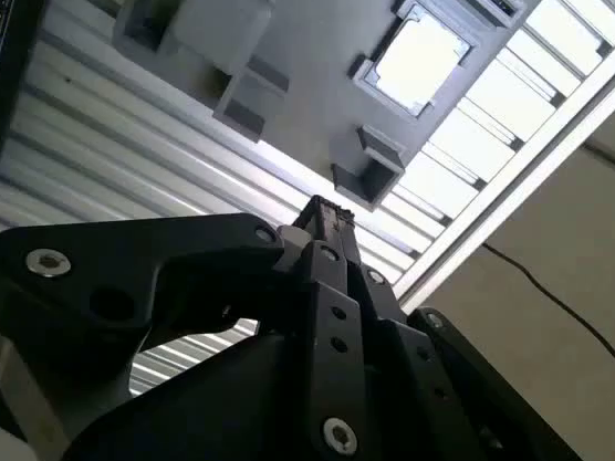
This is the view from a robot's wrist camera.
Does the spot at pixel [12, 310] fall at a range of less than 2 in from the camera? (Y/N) N.
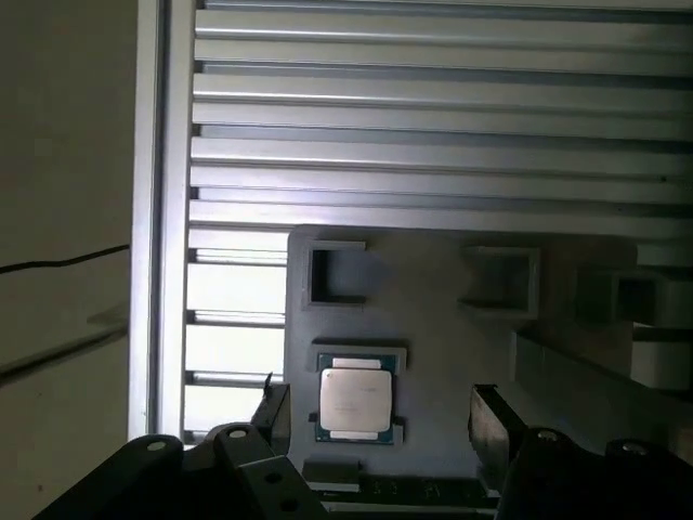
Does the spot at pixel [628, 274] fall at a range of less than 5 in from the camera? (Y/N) N.
